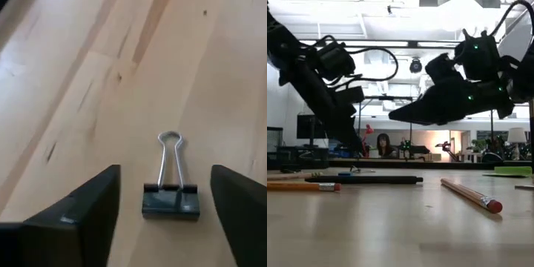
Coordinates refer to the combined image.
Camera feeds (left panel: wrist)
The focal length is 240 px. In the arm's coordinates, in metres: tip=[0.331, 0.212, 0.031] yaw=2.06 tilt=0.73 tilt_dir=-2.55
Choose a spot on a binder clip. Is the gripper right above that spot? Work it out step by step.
Binder clip: pixel (170, 199)
Going straight down, the gripper lands at: (171, 190)
Error right in the picture ≈ -0.002 m
Error up in the picture ≈ -0.006 m
Picture right, in the arm's axes = (cos(yaw), sin(yaw)) = (cos(2.06), sin(2.06)) = (-0.470, 0.883)
Picture up, in the arm's axes = (-sin(yaw), cos(yaw)) = (-0.883, -0.470)
Move = error right × picture right + error up × picture up = -0.002 × (-0.470, 0.883) + (-0.006) × (-0.883, -0.470) = (0.006, 0.001) m
Target = tip + move = (0.331, 0.212) + (0.006, 0.001) = (0.337, 0.213) m
Length of the move = √(0.006² + 0.001²) = 0.006 m
Lined up (within 0.02 m)? 0.006 < 0.02, so yes
